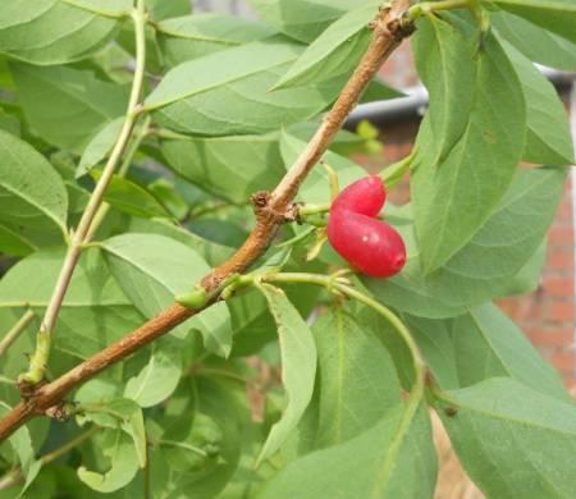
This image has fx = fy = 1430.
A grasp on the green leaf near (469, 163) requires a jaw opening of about 16 mm.
